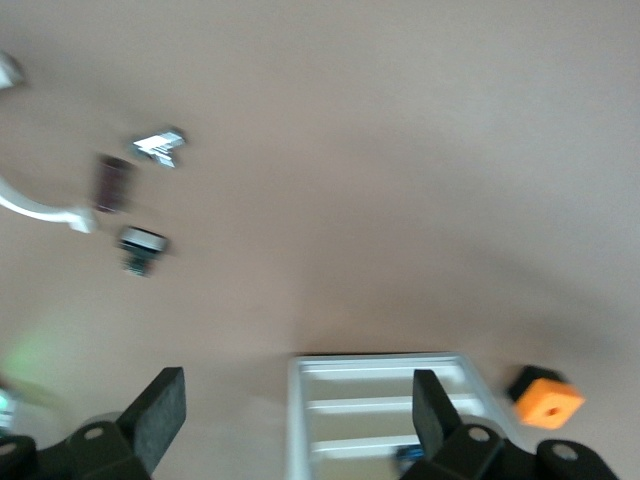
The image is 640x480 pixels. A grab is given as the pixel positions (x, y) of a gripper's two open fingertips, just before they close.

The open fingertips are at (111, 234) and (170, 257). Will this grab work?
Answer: Yes

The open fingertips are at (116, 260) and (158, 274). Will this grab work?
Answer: Yes

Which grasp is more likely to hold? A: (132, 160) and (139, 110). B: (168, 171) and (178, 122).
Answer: B

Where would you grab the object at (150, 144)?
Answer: [[151, 173], [176, 114]]

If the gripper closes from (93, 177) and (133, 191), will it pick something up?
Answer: Yes

